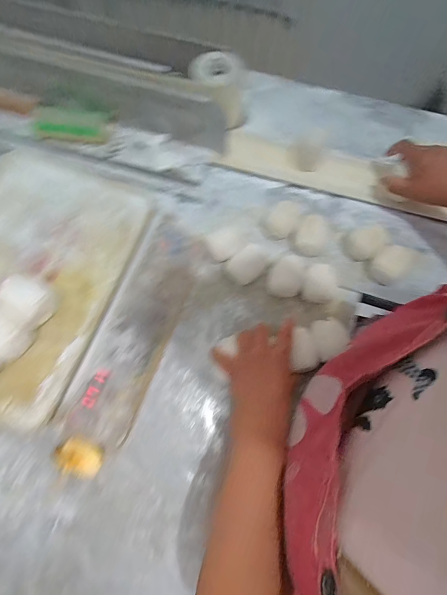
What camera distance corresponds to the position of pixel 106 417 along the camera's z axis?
424mm

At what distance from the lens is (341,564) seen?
21.1cm

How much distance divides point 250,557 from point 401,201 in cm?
53.7

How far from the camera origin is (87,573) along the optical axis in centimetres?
40.8

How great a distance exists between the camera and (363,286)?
50.9cm

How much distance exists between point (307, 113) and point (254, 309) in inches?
16.39

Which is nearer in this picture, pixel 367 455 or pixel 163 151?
pixel 367 455

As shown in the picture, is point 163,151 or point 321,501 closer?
point 321,501

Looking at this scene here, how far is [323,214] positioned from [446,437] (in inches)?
15.77

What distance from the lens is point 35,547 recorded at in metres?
0.417

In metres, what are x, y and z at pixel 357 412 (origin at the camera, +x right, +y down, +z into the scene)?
(0.120, 0.104, 0.286)

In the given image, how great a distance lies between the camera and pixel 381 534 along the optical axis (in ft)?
0.678

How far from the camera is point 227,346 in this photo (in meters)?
0.444

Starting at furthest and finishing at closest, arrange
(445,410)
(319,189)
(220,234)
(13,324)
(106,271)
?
1. (319,189)
2. (220,234)
3. (106,271)
4. (13,324)
5. (445,410)

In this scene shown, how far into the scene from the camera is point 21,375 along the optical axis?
37.7 centimetres

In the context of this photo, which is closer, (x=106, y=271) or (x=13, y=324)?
(x=13, y=324)

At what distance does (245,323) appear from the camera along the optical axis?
49.9 centimetres

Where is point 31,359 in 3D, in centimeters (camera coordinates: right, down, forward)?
(-23.3, 7.6, 38.4)

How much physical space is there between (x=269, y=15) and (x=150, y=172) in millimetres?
843

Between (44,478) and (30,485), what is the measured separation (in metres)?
0.020

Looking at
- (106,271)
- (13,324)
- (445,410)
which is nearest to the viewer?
(445,410)

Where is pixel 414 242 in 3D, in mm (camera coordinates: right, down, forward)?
(314, -90, 521)

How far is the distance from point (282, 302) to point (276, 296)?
13 mm
